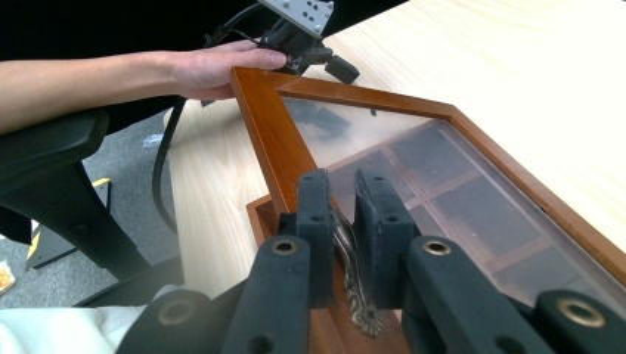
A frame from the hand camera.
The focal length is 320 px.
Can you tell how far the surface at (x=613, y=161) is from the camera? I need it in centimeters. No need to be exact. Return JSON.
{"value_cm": 28}
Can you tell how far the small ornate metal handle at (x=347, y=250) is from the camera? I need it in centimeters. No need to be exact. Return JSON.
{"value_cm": 10}
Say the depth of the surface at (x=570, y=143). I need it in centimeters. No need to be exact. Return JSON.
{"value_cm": 30}
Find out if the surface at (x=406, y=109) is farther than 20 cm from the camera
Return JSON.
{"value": true}
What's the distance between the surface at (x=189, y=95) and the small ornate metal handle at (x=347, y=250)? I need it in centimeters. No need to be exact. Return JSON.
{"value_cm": 34}
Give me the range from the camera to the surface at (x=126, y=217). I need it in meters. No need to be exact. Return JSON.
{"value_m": 1.34}
